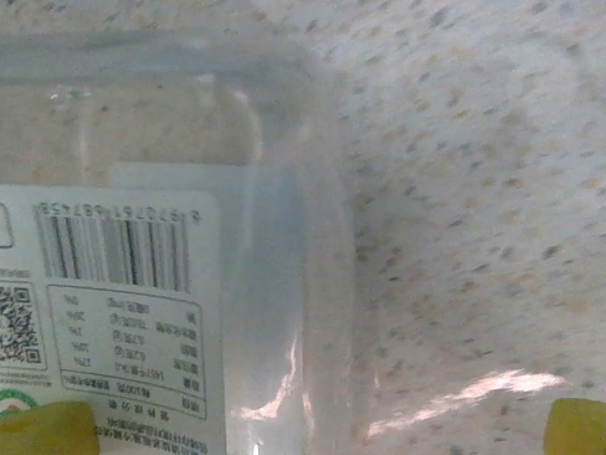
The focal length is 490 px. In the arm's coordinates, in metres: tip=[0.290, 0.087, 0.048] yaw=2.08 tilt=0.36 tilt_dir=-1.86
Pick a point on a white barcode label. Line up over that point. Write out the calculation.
White barcode label: at (77, 294)
Where the gripper would land: (355, 344)
Gap right in the image ≈ -0.041 m
Gap up in the image ≈ 0.027 m
Image right, in the arm's axes = (cos(yaw), sin(yaw)) = (cos(2.08), sin(2.08)) = (-0.487, 0.873)
Image up, in the arm's axes = (-sin(yaw), cos(yaw)) = (-0.873, -0.487)
Move = gap right × image right + gap up × image up = -0.041 × (-0.487, 0.873) + 0.027 × (-0.873, -0.487) = (-0.004, -0.049) m
Goal = tip + move = (0.290, 0.087) + (-0.004, -0.049) = (0.286, 0.038) m
Length of the move = √((-0.004)² + (-0.049)²) = 0.049 m
Lined up before the move (within 0.02 m)? 0.049 ≥ 0.02, so no
